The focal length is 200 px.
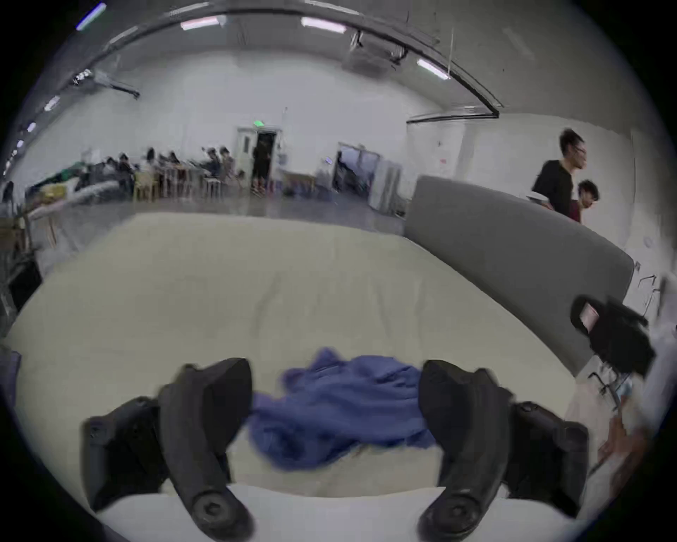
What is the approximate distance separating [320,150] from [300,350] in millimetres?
7272

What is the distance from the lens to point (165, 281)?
1.392 feet

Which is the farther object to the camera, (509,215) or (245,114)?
(245,114)

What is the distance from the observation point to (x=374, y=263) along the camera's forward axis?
84.1cm

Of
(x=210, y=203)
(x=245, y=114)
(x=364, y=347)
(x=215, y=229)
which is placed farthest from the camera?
(x=245, y=114)

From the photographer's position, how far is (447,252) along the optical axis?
107.7cm

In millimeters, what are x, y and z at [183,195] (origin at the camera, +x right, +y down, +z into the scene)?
(-3847, -1894, 3768)

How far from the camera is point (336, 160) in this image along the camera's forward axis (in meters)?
6.436

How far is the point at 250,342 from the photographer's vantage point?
34.9 cm

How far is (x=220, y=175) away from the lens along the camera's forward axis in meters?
4.028

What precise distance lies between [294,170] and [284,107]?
7.669 ft

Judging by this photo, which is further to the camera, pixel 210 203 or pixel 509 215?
pixel 210 203

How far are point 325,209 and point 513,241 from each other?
4881 millimetres

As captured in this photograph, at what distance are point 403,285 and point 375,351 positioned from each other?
37.1 cm

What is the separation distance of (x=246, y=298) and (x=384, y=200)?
684.0cm

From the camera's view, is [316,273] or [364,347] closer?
[364,347]

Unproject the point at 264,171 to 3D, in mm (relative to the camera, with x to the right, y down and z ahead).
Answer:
(-2592, -3519, 6140)

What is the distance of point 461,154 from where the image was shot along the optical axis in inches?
232.39

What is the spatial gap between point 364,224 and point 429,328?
406.7 centimetres

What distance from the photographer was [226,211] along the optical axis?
3196mm

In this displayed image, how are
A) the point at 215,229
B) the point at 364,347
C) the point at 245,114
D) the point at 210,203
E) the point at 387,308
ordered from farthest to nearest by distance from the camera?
the point at 245,114 → the point at 210,203 → the point at 215,229 → the point at 387,308 → the point at 364,347

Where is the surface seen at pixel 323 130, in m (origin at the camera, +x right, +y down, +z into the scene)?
(-0.537, -4.875, 5.801)

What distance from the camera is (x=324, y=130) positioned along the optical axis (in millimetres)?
5801
